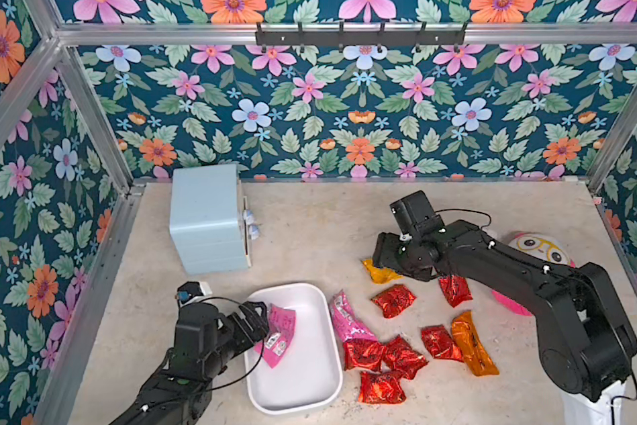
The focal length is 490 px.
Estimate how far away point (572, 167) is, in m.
1.248
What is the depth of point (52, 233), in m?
0.988
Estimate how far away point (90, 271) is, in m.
1.116
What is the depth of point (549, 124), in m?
1.143
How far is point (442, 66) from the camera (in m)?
1.033
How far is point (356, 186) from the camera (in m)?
1.218
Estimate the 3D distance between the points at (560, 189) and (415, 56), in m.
0.518
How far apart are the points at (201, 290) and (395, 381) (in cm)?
37.3
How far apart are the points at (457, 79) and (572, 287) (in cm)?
60.8
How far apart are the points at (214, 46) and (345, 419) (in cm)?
75.7
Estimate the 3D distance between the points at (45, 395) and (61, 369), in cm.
5.4
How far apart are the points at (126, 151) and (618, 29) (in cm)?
110.3
